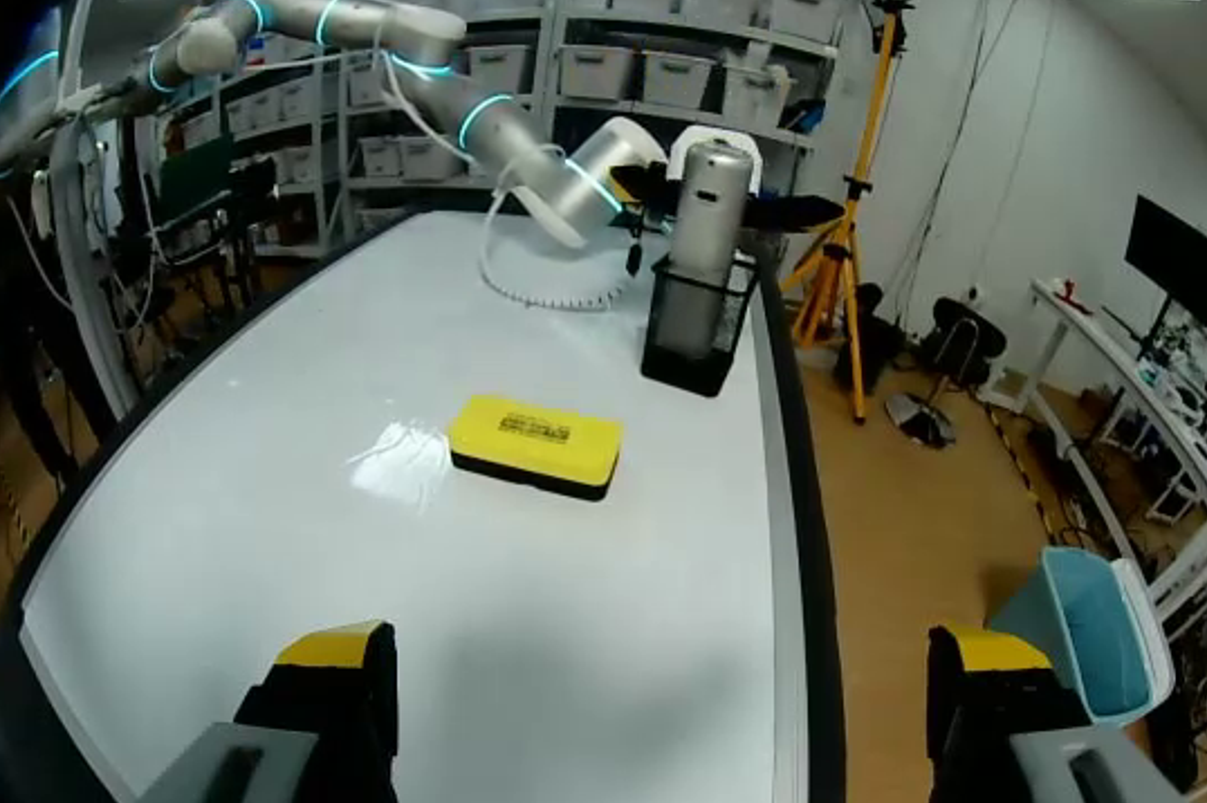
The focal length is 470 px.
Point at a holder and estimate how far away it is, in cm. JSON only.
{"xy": [692, 333], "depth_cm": 37.2}
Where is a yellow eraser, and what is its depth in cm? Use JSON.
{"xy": [564, 451], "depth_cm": 28.4}
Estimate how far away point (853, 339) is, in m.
1.830
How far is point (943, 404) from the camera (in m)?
2.089
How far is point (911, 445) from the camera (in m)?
1.774
